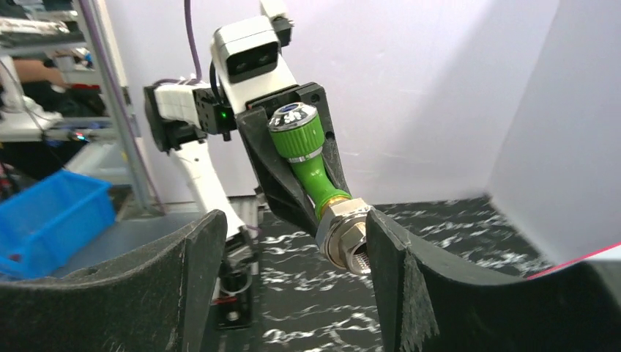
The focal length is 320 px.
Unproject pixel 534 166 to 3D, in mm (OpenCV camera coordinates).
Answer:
(595, -33, 835)

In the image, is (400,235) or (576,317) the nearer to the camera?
(576,317)

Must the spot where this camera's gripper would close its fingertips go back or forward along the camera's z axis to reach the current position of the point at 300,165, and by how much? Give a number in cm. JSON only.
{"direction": "forward", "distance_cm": 8.7}

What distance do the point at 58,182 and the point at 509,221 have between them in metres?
1.200

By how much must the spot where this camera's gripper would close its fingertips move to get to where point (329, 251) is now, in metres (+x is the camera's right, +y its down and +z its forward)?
(0.018, 0.022, 0.023)

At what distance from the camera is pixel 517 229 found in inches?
34.01

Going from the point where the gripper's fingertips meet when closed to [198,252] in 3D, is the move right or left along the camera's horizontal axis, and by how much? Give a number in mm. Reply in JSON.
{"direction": "left", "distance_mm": 32}

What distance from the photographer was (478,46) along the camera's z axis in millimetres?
774

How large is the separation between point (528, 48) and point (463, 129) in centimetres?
24.5

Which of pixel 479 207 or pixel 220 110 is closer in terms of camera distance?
pixel 220 110

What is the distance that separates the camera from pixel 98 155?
1045 millimetres

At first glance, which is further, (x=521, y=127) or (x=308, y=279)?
(x=521, y=127)

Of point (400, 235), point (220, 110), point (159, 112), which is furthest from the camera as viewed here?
point (159, 112)

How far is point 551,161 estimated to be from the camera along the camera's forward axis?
2.584ft

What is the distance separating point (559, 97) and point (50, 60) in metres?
1.262

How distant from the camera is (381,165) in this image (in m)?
0.927

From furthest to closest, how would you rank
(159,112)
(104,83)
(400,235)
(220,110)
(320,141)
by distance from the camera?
(104,83) → (159,112) → (220,110) → (320,141) → (400,235)

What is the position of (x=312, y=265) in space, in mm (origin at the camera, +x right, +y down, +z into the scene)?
(3, 197, 729)

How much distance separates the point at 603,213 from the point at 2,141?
73.49 inches

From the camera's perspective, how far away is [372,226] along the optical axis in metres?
0.133

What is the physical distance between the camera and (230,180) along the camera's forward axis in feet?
2.978

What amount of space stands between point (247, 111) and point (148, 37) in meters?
0.584

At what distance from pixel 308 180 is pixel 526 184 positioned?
2.829 feet

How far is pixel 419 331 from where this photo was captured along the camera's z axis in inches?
3.11

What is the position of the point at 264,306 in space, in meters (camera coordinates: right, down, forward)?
(-0.093, 0.254, 0.635)

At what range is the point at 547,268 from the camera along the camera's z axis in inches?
29.46

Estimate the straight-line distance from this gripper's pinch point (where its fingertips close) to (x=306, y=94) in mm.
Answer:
131
